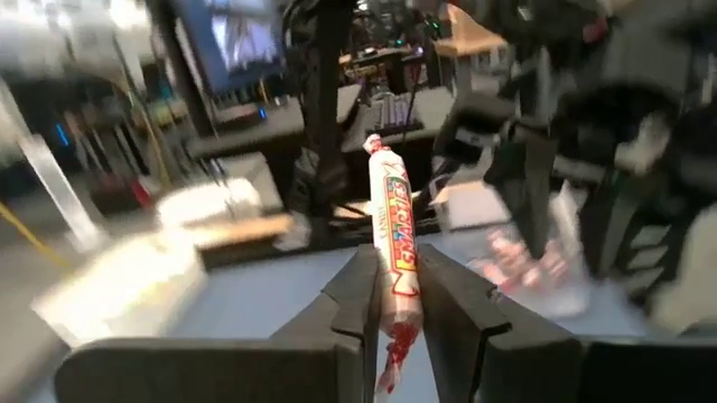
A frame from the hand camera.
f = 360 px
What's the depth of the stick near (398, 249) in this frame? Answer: That's 10.3 centimetres.
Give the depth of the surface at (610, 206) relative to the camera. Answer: About 23.4 centimetres.
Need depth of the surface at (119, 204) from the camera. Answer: About 372.0 centimetres.
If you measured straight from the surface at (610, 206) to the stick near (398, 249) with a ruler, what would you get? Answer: Somewhere around 20.0 centimetres.
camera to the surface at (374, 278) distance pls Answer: Close to 8.3 centimetres.
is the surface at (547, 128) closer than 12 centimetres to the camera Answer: No.
